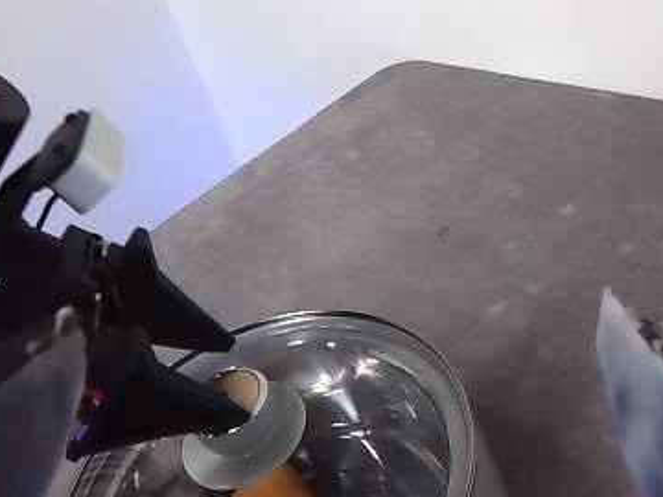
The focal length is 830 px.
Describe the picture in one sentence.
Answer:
A black robotic gripper reaches for the knob of a clear glass lid on a grey table, with something orange visible beneath the lid.
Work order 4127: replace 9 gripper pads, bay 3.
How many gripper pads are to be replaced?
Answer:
9 gripper pads
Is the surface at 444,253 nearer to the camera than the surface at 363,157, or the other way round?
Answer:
The surface at 444,253
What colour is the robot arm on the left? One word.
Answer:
Black
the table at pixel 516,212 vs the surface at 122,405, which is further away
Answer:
The table at pixel 516,212
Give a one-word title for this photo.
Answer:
Grasping
